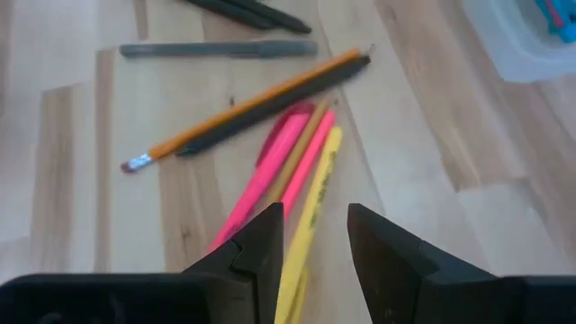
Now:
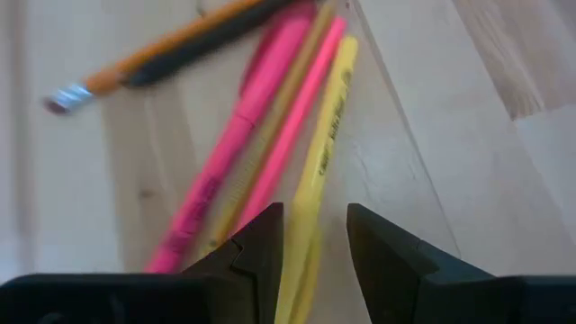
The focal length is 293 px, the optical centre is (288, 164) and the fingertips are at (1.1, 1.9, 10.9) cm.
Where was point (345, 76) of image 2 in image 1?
[331, 155]
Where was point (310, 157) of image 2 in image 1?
[303, 215]
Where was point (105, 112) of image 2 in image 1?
[161, 173]
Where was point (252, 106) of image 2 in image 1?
[264, 175]
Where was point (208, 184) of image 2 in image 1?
[231, 230]
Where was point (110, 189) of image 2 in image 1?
[161, 230]
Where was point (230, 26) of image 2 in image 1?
[252, 116]
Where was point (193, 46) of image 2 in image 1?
[225, 130]
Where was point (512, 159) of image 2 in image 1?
[455, 223]
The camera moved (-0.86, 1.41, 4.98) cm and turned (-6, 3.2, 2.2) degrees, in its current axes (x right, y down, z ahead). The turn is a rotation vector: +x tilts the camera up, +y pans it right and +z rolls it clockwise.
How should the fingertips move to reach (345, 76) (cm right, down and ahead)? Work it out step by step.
Same point in image 1: (331, 155)
Lens distortion: small
With the camera's turn undone = (331, 155) rotated by (6, -3.2, -2.2) degrees = (314, 123)
Parallax in y = 123 − 76 = 47 px
Pixels from centre = 123 − 164 = -41 px
Depth = (focal length × move down − pixels from centre × move ahead) ÷ parallax = (293 × 1.41 − (-41) × 4.98) ÷ 47 = (413.13 − (-204.18)) ÷ 47 = 617.31 ÷ 47 = 13.1 cm
Right of the camera = (x − centre x) × depth ÷ focal length = (345 − 288) × 13.1 ÷ 293 = 2.5 cm
Down from the camera = (y − centre y) × depth ÷ focal length = (76 − 164) × 13.1 ÷ 293 = -3.9 cm
From the fingertips = (right, down, depth) − fingertips = (2.5, -3.9, 13.1) − (1.1, 1.9, 10.9) = (1.4, -5.8, 2.2) cm
Between the fingers? no
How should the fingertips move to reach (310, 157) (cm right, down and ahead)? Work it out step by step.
Same point in image 1: (303, 215)
Lens distortion: small
With the camera's turn undone = (303, 215) rotated by (6, -3.2, -2.2) degrees = (288, 184)
Parallax in y = 184 − 157 = 27 px
Pixels from centre = 184 − 164 = 20 px
Depth = (focal length × move down − pixels from centre × move ahead) ÷ parallax = (293 × 1.41 − 20 × 4.98) ÷ 27 = (413.13 − 99.6) ÷ 27 = 313.53 ÷ 27 = 11.6 cm
Right of the camera = (x − centre x) × depth ÷ focal length = (310 − 288) × 11.6 ÷ 293 = 0.9 cm
Down from the camera = (y − centre y) × depth ÷ focal length = (157 − 164) × 11.6 ÷ 293 = -0.3 cm
From the fingertips = (right, down, depth) − fingertips = (0.9, -0.3, 11.6) − (1.1, 1.9, 10.9) = (-0.2, -2.2, 0.7) cm
Between the fingers? maybe
